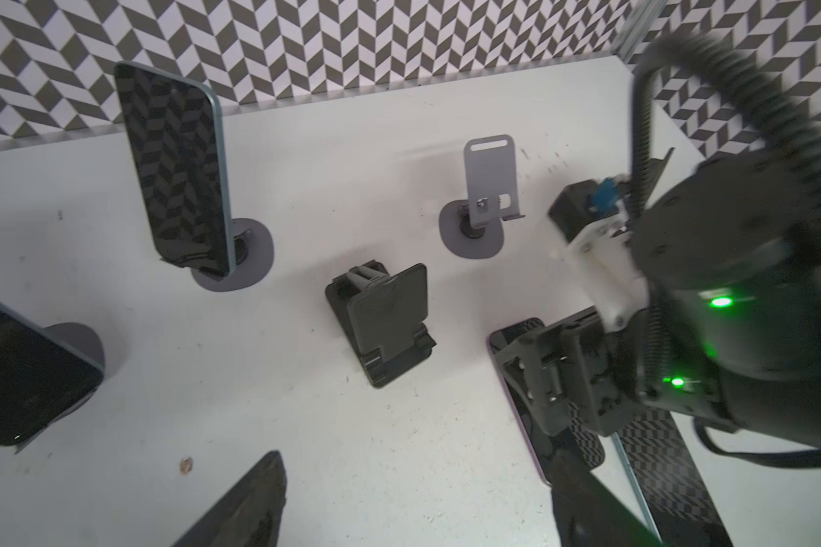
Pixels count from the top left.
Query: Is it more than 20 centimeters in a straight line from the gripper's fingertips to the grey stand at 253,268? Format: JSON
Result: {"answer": true}
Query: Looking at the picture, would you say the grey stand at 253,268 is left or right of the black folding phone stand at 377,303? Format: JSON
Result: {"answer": "left"}
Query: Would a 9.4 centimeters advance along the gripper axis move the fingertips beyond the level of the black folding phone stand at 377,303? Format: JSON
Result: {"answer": false}
